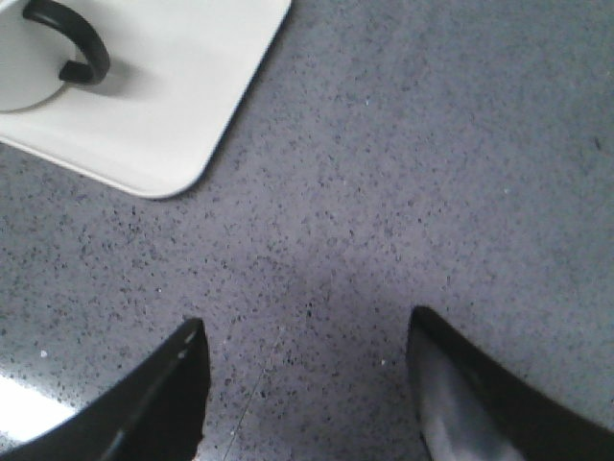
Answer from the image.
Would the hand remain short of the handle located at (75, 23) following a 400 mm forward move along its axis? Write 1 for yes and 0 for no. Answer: 0
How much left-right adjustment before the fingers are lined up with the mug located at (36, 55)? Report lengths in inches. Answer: Left: 7 in
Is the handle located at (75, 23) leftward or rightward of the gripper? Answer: Left
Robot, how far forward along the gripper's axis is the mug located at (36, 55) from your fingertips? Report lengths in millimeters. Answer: 222 mm
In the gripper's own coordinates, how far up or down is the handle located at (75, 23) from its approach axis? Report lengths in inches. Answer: Up: 3 in
